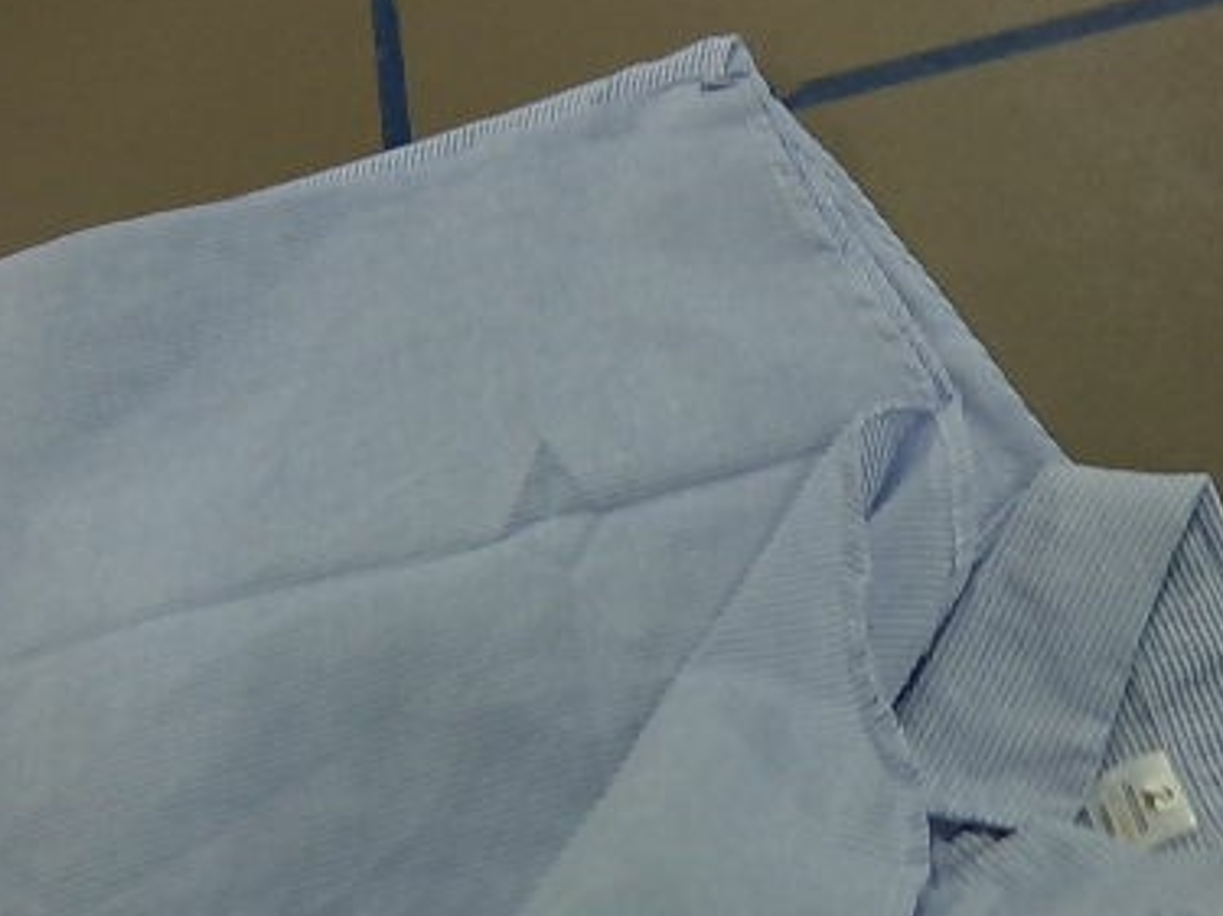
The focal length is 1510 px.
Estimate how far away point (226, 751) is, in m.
0.429
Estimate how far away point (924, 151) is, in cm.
47.1
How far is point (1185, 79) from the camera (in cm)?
46.4
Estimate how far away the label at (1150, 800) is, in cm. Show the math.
Real size ≈ 2.2 cm
Opposite edges: (1099, 821), (1181, 788)
Size in pixels = √((1181 - 1099)² + (821 - 788)²) = 88 px
Distance = focal length × real size / size in pixels = 1510 × 2.2 / 88 = 37.8 cm
